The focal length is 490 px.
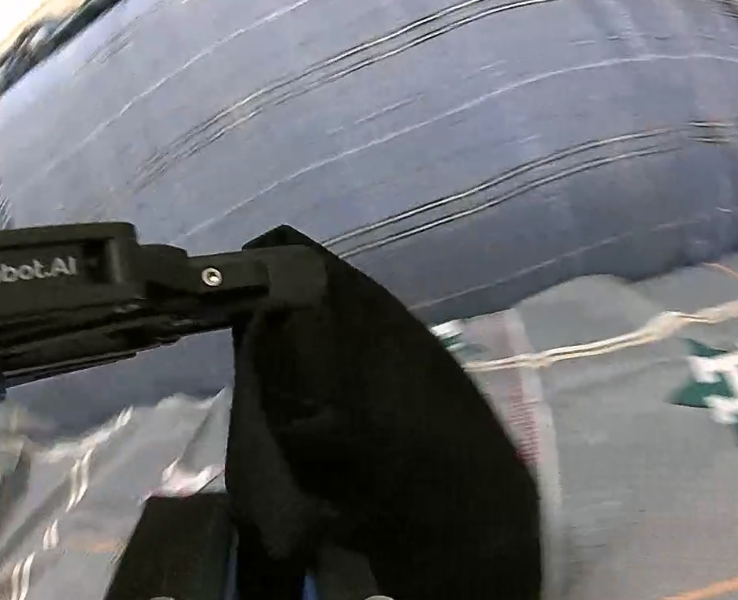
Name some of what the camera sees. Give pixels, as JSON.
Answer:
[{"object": "black pants", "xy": [370, 427]}]

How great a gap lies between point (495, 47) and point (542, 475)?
350 millimetres

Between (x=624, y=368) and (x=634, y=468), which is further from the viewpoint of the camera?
(x=624, y=368)

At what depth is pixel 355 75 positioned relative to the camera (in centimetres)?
41.2

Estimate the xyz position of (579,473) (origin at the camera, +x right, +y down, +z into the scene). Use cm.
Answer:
(12.8, 9.3, 25.3)

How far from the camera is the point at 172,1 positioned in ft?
1.363

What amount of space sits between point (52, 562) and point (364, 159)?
0.468m

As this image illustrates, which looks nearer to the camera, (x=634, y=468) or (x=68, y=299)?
(x=68, y=299)

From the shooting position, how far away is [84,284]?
3.52 inches

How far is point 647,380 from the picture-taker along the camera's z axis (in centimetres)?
29.0

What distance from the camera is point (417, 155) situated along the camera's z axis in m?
0.420

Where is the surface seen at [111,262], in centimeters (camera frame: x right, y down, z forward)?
(-5.6, -1.0, 9.7)

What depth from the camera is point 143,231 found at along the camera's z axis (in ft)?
1.525

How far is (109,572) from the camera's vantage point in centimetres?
29.5

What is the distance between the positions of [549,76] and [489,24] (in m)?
0.069

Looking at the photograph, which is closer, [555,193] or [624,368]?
[624,368]

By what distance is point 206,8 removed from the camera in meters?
0.413

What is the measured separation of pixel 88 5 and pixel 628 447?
2.212ft
